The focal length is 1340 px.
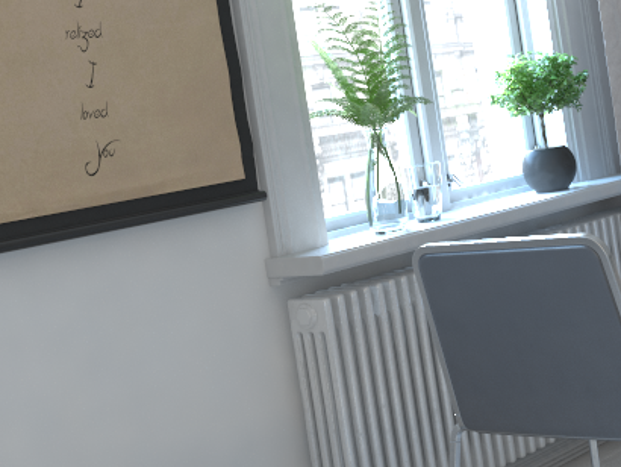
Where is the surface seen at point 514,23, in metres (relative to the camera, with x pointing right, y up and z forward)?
(0.61, 0.63, 3.96)

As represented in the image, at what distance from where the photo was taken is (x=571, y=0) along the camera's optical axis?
13.0 feet

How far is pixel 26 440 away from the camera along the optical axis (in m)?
2.67

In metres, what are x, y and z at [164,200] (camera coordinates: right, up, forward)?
(-0.30, 0.07, 2.87)

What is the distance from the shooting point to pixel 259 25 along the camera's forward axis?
3.10m

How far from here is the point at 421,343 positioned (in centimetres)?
325

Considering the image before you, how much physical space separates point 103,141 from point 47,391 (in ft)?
1.65

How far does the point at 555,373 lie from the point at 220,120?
105 cm

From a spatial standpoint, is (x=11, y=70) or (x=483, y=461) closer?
(x=11, y=70)

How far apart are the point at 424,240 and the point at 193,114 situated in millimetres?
648

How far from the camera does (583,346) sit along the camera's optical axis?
2.23 meters

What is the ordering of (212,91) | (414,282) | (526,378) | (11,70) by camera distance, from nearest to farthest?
1. (526,378)
2. (11,70)
3. (212,91)
4. (414,282)

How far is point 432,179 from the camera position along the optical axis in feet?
11.1

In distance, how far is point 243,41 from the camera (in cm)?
307

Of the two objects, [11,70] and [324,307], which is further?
[324,307]

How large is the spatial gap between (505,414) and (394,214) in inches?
35.9

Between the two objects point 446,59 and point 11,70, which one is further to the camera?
point 446,59

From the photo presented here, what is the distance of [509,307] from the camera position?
230 centimetres

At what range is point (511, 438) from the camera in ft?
11.3

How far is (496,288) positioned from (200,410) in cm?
90

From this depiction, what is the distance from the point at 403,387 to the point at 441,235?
0.37m

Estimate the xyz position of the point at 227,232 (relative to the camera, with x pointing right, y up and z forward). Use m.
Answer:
(-0.18, 0.00, 3.04)

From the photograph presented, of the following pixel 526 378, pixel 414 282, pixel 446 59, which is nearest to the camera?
pixel 526 378
